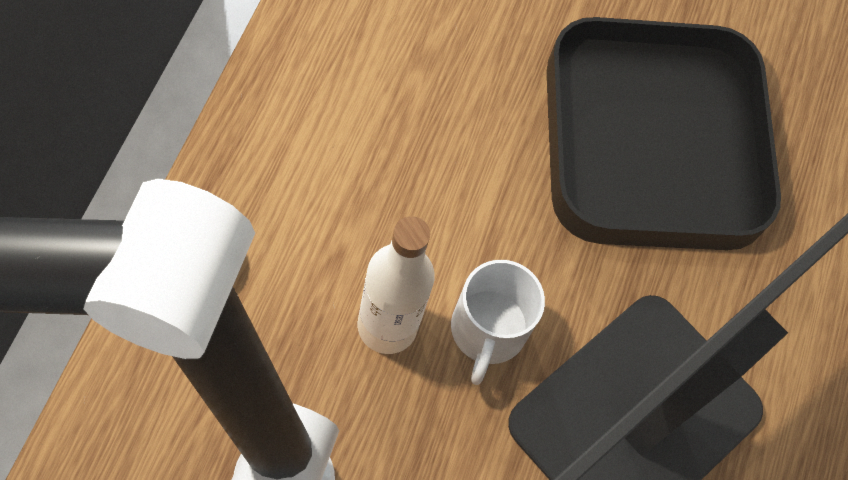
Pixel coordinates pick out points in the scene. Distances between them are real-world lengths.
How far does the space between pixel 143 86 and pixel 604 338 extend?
1.18 metres

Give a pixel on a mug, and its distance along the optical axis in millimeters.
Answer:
[498, 310], 1190 millimeters

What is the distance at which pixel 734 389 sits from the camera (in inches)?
46.44

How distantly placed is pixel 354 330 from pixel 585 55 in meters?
0.41

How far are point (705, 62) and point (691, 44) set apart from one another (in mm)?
26

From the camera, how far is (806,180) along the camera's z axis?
1295 millimetres

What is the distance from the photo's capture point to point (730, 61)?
1.34 meters

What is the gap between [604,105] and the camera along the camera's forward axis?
1.30 meters

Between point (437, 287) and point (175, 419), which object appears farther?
point (437, 287)

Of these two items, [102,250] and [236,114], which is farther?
[236,114]

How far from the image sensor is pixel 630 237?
4.003ft

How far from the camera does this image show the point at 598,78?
131.2 cm

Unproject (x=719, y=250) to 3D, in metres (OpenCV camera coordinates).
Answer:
(0.311, 0.011, 1.249)

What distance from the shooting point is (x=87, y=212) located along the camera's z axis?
2.03 metres

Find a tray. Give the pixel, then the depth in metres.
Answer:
[660, 135], 1.292 metres

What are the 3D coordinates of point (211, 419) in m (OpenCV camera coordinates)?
(-0.200, 0.169, 1.118)

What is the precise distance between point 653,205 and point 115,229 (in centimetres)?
73.7

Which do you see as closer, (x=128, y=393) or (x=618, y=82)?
(x=128, y=393)

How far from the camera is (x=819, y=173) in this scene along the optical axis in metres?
1.30
